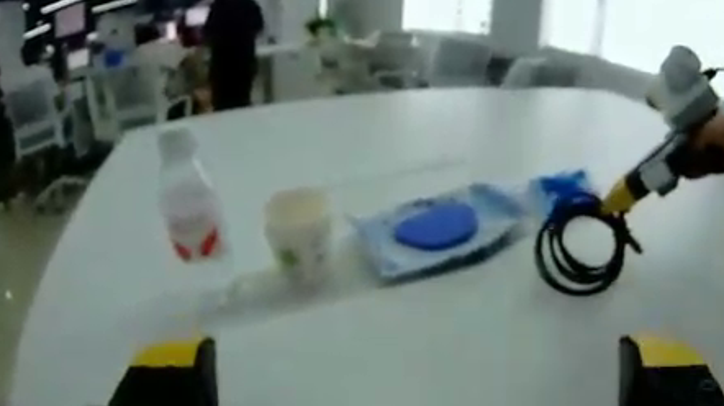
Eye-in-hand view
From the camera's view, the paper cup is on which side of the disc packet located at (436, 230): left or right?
Left.

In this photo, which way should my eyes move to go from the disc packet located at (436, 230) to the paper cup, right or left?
Left.

